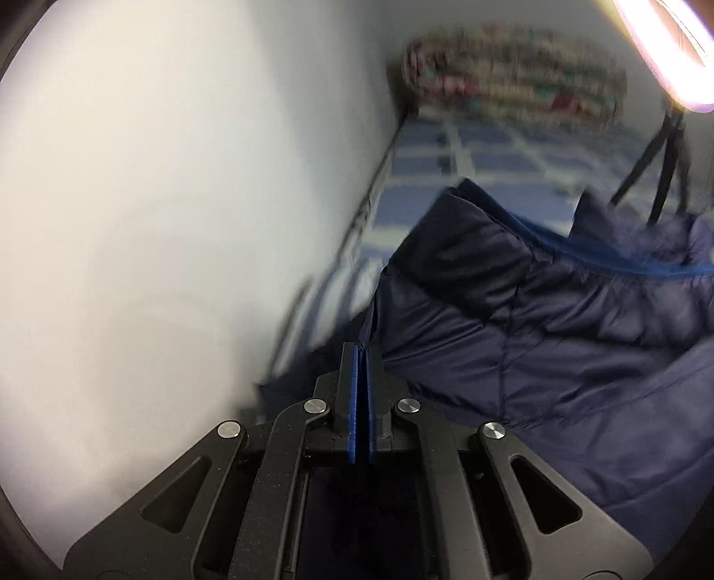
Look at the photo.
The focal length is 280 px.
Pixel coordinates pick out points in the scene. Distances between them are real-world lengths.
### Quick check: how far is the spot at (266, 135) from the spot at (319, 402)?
0.186 metres

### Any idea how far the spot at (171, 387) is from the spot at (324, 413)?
0.095 metres

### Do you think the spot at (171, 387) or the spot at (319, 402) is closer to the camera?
the spot at (319, 402)

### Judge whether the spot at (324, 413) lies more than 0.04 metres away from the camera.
yes

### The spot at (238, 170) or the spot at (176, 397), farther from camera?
the spot at (238, 170)

